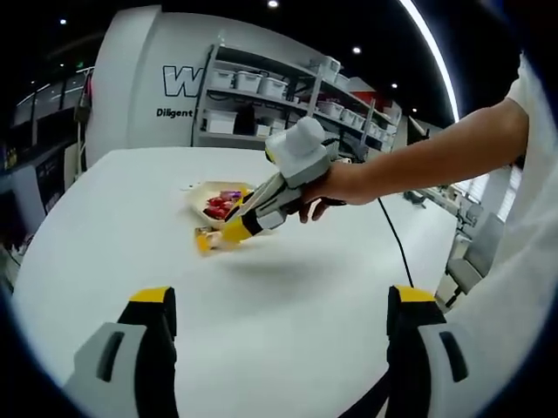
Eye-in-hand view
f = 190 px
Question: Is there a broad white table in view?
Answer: yes

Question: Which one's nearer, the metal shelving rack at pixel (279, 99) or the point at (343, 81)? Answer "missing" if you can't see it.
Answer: the metal shelving rack at pixel (279, 99)

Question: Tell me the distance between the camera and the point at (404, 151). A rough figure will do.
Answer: 212 mm

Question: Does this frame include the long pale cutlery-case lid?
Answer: no

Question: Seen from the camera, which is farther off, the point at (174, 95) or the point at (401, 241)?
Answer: the point at (174, 95)

